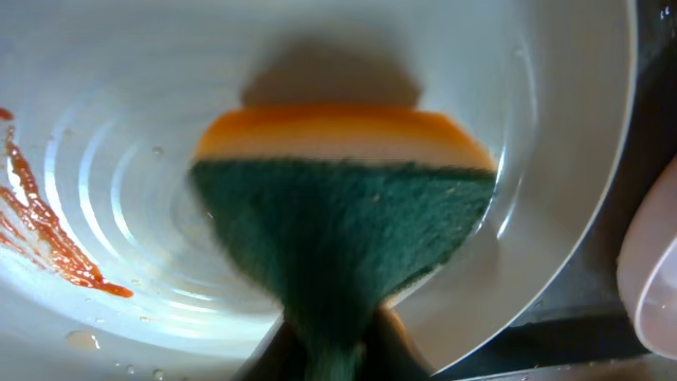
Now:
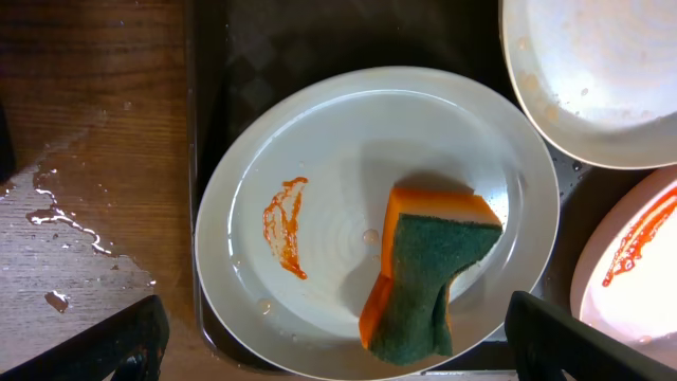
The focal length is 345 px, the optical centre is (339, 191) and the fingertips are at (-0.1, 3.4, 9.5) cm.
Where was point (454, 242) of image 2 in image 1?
[356, 225]
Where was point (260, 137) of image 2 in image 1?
out of view
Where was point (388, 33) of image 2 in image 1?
out of view
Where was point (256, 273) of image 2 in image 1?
[31, 299]
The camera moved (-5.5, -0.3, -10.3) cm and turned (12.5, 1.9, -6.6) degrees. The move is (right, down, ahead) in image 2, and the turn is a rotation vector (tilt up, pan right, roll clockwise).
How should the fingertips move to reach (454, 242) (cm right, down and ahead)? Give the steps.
In image 1: (356, 225)
Lens distortion: small
Corrected for the turn = (356, 225) rotated by (-12.5, -1.9, 6.6) degrees = (336, 305)
Disparity in x = 336 − 454 = -118 px
Pixels from centre = 336 − 339 = -3 px
Depth = (focal length × move right − pixels from centre × move ahead) ÷ disparity = (345 × (-5.5) − (-3) × (-10.3)) ÷ (-118) = (-1897.5 − 30.9) ÷ (-118) = -1928.4 ÷ (-118) = 16.3 cm
Right of the camera = (x − centre x) × depth ÷ focal length = (454 − 339) × 16.3 ÷ 345 = 5.4 cm
Down from the camera = (y − centre y) × depth ÷ focal length = (242 − 191) × 16.3 ÷ 345 = 2.4 cm
From the fingertips = (right, down, depth) − fingertips = (5.4, 2.4, 16.3) − (-0.1, 3.4, 9.5) = (5.5, -1.0, 6.8) cm
Would the fingertips close on that exact spot? no
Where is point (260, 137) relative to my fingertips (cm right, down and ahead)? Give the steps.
In image 1: out of view, so can't triangulate
Depth ≈ 16.0 cm
Right of the camera = (x − centre x) × depth ÷ focal length = (260 − 339) × 16.0 ÷ 345 = -3.7 cm
Down from the camera = (y − centre y) × depth ÷ focal length = (137 − 191) × 16.0 ÷ 345 = -2.5 cm
From the fingertips = (right, down, depth) − fingertips = (-3.7, -2.5, 16.0) − (-0.1, 3.4, 9.5) = (-3.6, -5.9, 6.5) cm
Would the fingertips close on that exact spot? no
